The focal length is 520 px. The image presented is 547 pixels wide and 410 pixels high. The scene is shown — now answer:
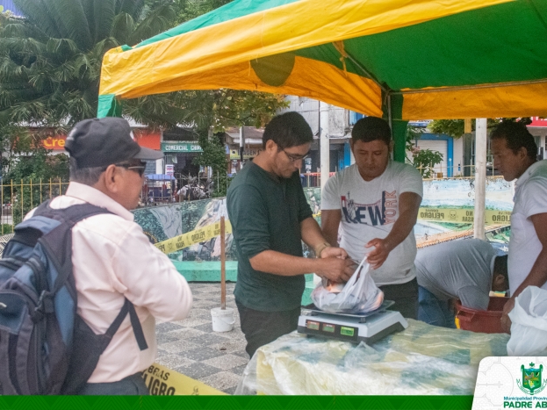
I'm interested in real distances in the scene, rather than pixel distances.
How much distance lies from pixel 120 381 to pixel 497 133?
226cm

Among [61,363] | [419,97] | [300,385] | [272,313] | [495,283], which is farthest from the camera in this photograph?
[419,97]

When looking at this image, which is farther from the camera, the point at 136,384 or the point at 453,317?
the point at 453,317

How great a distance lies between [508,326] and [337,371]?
3.39ft

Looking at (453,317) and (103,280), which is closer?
(103,280)

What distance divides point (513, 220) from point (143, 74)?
2052mm

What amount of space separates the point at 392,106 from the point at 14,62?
14195mm

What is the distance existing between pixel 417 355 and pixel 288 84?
7.25 ft

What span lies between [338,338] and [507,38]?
2202 millimetres

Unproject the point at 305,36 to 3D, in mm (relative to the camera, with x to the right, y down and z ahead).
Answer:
(128, -682, 2091)

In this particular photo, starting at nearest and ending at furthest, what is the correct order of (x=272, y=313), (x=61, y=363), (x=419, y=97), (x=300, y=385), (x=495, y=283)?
(x=61, y=363)
(x=300, y=385)
(x=272, y=313)
(x=495, y=283)
(x=419, y=97)

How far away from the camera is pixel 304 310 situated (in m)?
2.25

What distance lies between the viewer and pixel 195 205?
880 cm

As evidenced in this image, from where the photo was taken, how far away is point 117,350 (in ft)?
5.12

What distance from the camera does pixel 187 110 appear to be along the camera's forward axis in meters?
13.5

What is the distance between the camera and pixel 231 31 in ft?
7.66

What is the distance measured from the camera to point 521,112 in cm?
427

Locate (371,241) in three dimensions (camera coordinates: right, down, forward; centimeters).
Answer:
(48, 18, 254)

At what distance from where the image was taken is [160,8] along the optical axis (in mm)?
14783

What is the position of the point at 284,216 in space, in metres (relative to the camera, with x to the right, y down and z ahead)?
(0.06, 0.06, 2.49)

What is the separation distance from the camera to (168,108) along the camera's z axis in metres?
14.9

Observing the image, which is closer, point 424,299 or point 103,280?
point 103,280

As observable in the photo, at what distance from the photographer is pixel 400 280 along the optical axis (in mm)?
2850
